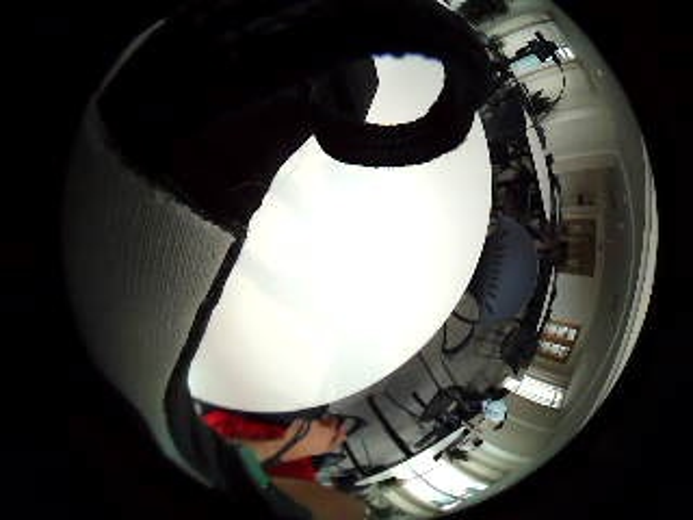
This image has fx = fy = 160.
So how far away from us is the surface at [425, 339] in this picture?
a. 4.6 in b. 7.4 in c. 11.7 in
c.
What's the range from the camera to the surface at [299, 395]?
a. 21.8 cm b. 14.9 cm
a.
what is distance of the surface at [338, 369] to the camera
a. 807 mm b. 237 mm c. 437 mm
b.
